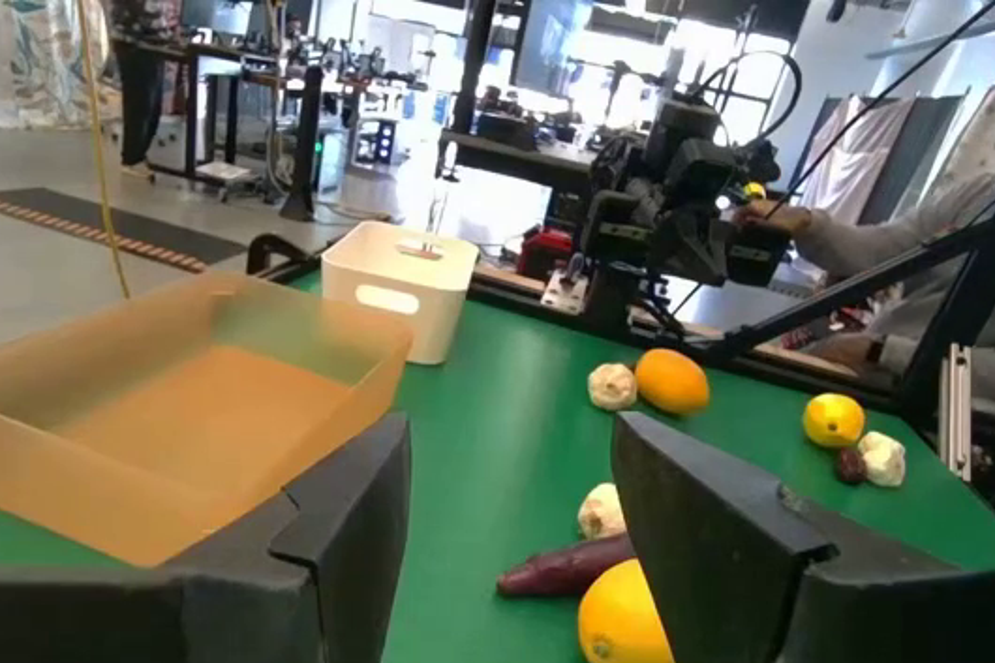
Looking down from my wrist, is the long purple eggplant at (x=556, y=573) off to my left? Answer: No.
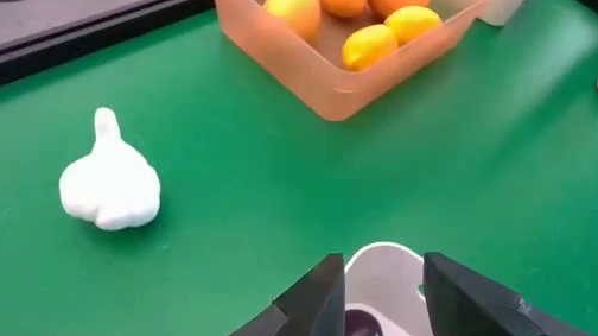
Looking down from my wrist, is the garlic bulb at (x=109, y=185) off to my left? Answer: Yes.
